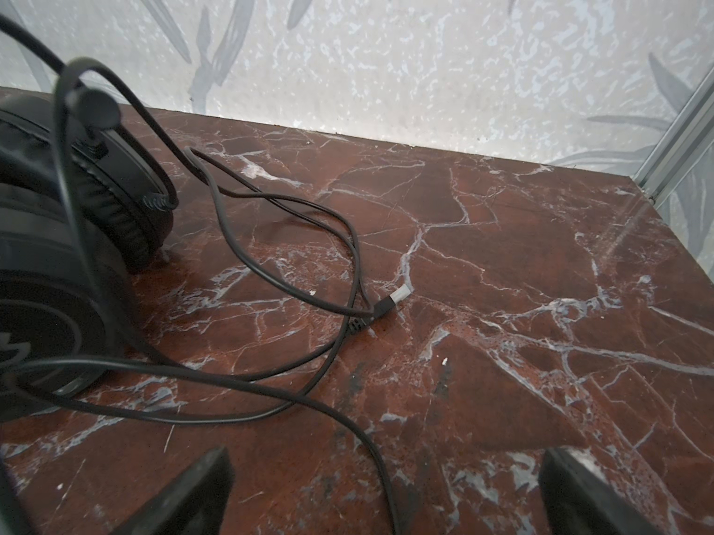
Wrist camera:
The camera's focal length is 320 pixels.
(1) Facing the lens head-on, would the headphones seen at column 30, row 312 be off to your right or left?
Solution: Right
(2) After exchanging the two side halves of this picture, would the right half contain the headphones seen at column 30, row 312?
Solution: Yes
